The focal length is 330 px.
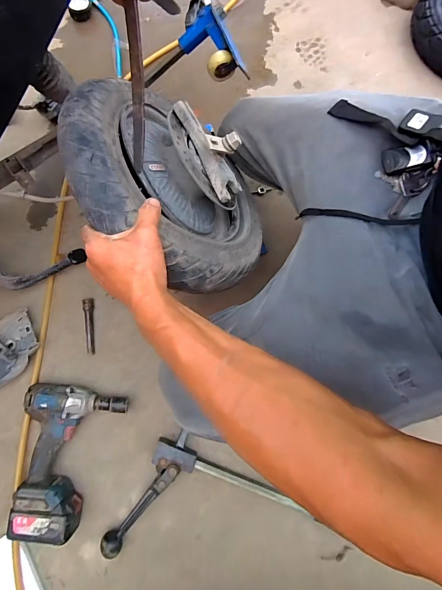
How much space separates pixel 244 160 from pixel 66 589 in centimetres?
85.3

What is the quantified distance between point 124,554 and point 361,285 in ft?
2.080

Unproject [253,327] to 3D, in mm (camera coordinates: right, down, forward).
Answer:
(38, 34, 447)

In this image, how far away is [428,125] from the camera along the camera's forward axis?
0.455m

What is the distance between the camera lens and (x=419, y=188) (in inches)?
18.86

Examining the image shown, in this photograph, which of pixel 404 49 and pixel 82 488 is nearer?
pixel 82 488

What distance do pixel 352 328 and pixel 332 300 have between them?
3.9 cm

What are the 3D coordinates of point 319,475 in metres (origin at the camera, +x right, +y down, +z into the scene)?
(0.062, 0.114, 0.252)

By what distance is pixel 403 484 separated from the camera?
0.245m

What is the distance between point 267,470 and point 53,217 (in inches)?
29.43

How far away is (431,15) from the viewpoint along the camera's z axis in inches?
31.92

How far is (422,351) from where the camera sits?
426 mm

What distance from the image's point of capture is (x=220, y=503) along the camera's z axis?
0.722 meters

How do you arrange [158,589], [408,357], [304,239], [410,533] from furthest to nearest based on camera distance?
[158,589], [304,239], [408,357], [410,533]

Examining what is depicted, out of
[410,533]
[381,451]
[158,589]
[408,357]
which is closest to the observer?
[410,533]

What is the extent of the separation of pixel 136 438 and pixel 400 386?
0.505 m

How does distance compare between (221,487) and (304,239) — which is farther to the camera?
(221,487)

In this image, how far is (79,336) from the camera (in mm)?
722

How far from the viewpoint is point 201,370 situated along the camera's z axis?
30.0cm

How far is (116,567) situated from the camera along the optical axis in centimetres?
67.2

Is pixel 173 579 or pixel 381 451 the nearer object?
pixel 381 451

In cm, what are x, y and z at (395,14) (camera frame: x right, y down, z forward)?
(50.8, -82.5, 89.5)
